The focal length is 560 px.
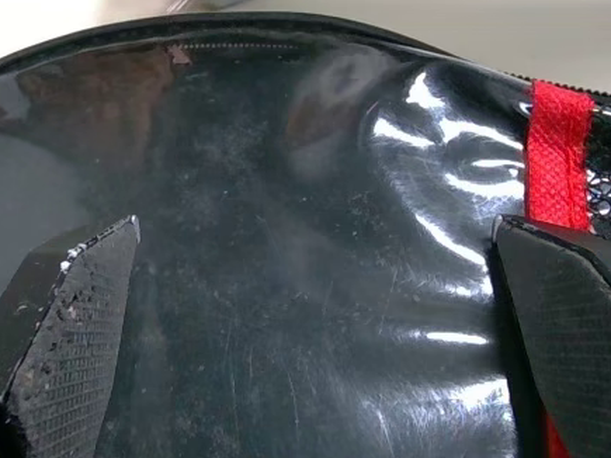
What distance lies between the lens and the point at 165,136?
0.425ft

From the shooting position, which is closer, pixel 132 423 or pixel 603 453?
pixel 603 453

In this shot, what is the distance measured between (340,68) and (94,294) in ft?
0.264

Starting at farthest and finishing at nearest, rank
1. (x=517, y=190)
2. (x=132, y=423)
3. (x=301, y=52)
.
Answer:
1. (x=301, y=52)
2. (x=517, y=190)
3. (x=132, y=423)

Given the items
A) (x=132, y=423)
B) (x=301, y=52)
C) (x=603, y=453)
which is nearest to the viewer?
(x=603, y=453)

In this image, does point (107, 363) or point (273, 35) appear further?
point (273, 35)

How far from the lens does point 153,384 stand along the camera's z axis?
0.096 meters

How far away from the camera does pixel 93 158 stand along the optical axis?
0.424 ft

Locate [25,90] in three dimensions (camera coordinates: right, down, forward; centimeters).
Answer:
(-7.4, -3.7, 13.9)

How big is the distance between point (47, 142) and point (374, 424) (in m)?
0.101

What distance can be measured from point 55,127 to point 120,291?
0.064 meters

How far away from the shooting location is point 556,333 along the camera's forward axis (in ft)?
0.275

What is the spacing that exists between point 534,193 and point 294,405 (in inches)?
2.42

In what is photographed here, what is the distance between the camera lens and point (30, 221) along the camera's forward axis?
4.75 inches

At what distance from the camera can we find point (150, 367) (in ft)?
0.320

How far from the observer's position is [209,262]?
109 millimetres

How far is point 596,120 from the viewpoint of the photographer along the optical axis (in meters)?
0.112

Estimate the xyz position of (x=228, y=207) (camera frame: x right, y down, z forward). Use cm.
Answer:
(-1.6, -0.5, 11.6)

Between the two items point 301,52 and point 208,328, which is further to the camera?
point 301,52

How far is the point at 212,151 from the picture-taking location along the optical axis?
0.125 metres

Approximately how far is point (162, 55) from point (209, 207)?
0.052m

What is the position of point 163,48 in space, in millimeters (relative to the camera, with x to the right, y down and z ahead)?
(-38, -48, 144)
